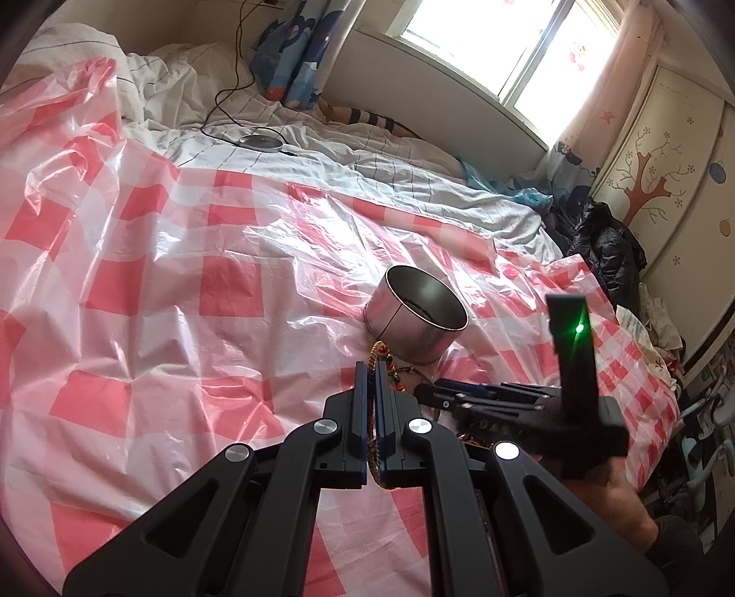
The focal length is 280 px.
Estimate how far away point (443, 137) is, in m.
1.051
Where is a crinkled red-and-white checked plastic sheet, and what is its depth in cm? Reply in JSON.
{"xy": [179, 316], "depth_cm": 18.6}
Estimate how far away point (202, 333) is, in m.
0.192
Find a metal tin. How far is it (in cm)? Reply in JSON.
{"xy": [412, 312], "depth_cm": 24.1}
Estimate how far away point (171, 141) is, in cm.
38.5
